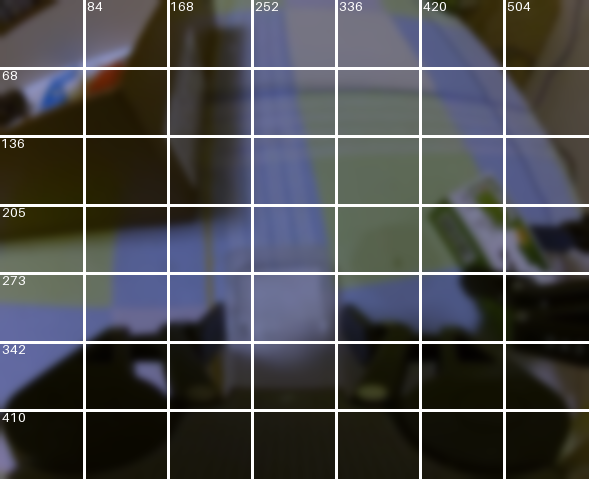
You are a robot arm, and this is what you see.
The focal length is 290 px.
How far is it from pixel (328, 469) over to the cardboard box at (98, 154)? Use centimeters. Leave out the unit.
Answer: 13.6
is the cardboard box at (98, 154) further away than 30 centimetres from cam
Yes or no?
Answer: no
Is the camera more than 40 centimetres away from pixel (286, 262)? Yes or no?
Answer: no
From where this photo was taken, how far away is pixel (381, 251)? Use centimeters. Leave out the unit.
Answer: 18.3
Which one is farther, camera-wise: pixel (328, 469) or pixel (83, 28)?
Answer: pixel (83, 28)
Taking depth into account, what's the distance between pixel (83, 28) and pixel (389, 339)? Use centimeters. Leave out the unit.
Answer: 40.4
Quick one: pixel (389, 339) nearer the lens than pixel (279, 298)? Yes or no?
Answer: yes
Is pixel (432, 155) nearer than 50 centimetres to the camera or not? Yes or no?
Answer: yes
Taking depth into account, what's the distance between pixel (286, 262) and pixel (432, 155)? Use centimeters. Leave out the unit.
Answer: 15.5
